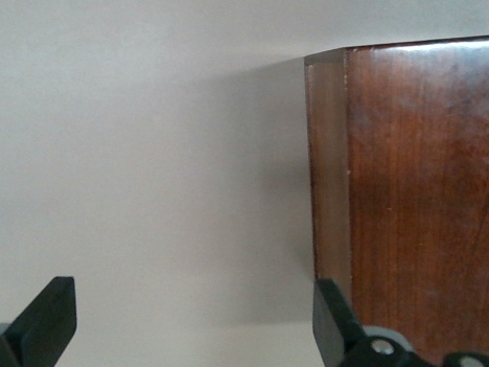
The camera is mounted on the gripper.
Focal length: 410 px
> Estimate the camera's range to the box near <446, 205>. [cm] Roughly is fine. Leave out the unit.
38
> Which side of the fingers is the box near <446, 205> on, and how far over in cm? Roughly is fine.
right: 22
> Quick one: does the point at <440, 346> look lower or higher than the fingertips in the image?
lower
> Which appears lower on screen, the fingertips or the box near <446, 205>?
the fingertips
